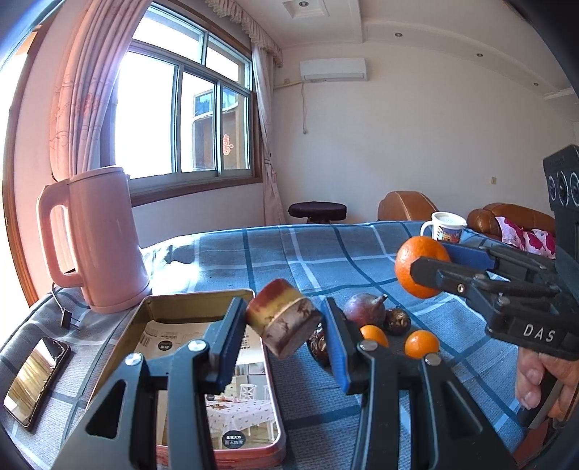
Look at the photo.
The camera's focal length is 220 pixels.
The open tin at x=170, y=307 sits 0.8 ft from the camera.
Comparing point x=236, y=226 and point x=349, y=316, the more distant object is point x=236, y=226.
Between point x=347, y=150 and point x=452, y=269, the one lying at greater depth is point x=347, y=150.
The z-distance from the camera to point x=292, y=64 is 6.8 ft.
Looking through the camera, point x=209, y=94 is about 4.9 ft away.
